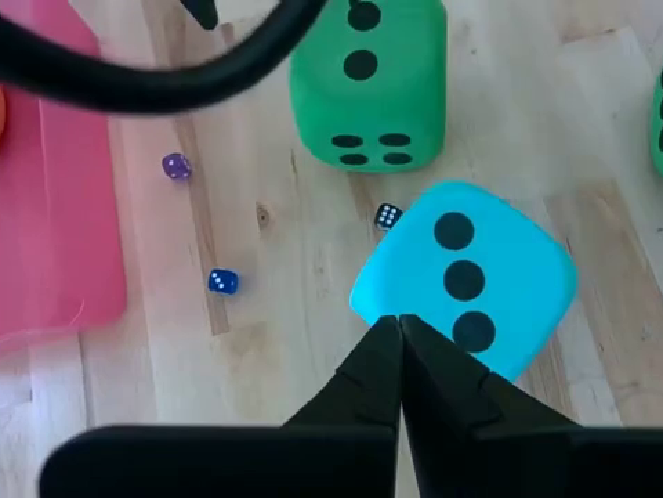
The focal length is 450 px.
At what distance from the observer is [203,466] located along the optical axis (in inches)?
1.41

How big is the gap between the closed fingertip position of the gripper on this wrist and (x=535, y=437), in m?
0.067

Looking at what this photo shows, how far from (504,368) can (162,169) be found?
259 mm

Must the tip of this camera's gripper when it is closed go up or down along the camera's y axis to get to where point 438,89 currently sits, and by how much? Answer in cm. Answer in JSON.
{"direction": "up", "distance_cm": 9.6}

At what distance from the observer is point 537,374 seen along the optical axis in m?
0.240

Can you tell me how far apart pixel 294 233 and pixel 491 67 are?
16.5 cm

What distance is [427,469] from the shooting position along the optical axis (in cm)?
7.9

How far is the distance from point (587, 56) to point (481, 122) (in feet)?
0.257

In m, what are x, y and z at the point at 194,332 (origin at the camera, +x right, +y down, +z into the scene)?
(-0.087, 0.053, 0.290)

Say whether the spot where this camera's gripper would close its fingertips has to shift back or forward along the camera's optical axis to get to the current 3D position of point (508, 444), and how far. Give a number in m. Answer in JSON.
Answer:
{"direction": "back", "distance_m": 0.061}

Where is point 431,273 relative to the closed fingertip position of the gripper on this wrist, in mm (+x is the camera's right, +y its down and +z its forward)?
(25, -10, 78)

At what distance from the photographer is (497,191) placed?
266 mm

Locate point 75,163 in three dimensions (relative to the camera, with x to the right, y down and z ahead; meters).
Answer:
(-0.156, -0.052, 0.281)

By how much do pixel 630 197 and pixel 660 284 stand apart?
0.171ft

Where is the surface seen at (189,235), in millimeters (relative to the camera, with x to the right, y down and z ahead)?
(-94, -9, 305)

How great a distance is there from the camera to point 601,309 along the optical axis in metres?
0.239

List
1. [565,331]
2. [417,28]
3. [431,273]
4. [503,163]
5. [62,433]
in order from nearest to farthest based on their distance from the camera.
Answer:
[431,273]
[417,28]
[565,331]
[503,163]
[62,433]

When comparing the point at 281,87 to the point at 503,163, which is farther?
the point at 281,87

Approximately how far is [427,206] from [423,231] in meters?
0.011

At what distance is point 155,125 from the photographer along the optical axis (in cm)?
32.9

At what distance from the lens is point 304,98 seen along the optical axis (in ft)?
0.729

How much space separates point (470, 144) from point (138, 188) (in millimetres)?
227

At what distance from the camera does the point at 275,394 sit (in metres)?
0.270

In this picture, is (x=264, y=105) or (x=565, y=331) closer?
(x=565, y=331)

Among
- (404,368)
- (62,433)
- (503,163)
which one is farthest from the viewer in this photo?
(62,433)

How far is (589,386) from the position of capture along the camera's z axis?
0.233 m

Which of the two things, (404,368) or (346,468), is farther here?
(404,368)
